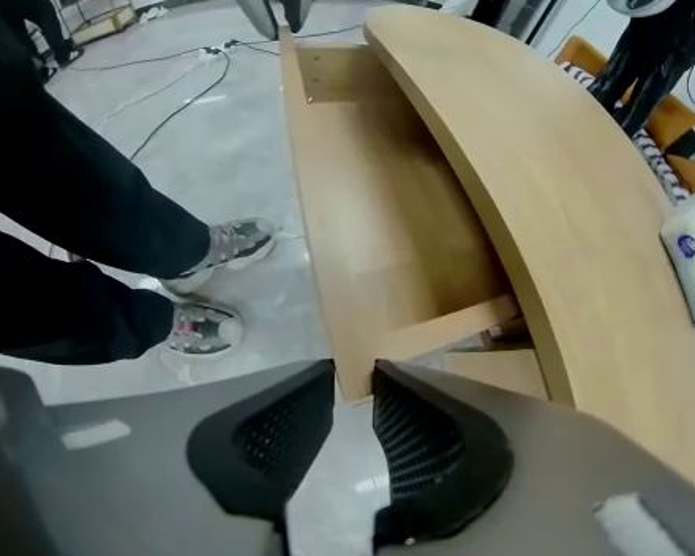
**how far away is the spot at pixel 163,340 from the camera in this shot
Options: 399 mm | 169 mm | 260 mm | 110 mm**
399 mm

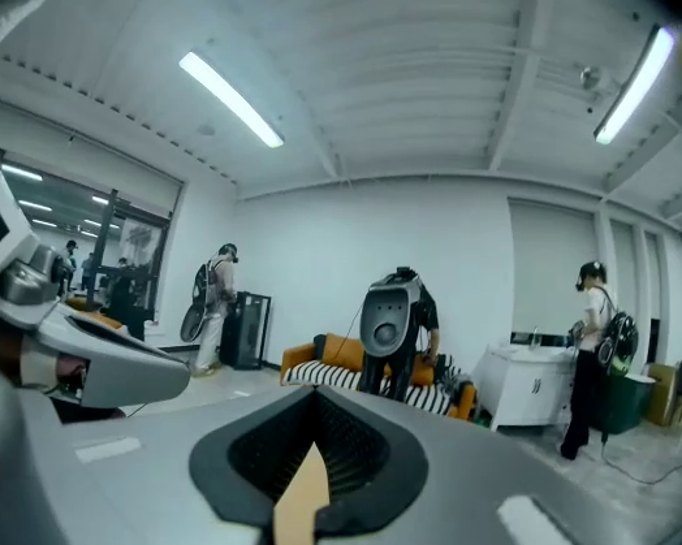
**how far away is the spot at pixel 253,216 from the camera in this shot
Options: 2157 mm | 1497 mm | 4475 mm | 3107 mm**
3107 mm

